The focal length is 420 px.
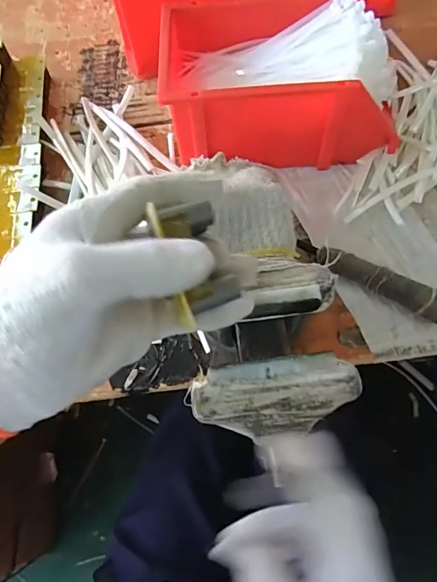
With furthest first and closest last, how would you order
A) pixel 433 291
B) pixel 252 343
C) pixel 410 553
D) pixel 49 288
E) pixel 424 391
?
pixel 424 391
pixel 410 553
pixel 433 291
pixel 252 343
pixel 49 288

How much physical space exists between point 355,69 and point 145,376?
35.7 cm

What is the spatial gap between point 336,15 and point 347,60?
2.64 inches

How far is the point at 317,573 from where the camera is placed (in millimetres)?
222

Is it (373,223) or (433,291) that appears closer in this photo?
(433,291)

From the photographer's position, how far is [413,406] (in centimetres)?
112.8

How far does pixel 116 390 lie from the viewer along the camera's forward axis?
395 millimetres

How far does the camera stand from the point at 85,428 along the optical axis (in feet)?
3.673

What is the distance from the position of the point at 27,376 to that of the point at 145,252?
74 mm

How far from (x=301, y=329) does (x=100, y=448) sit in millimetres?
889

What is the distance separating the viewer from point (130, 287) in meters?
0.189

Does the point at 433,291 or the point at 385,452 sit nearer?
the point at 433,291

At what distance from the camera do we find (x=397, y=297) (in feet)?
1.306

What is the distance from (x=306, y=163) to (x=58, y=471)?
0.997 m

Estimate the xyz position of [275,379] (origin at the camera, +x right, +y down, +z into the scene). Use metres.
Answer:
(0.036, 0.056, 0.264)

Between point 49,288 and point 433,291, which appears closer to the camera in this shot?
point 49,288

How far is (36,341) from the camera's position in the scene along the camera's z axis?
171 millimetres

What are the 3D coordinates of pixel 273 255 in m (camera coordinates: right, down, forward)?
(0.042, -0.026, 0.314)

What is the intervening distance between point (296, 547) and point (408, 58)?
57.9cm

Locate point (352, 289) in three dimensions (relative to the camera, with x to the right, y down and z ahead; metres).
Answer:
(0.136, -0.002, 0.425)

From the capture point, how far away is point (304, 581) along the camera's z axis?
0.222 m

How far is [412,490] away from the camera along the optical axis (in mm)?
1058

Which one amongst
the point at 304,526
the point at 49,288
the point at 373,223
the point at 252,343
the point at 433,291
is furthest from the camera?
the point at 373,223
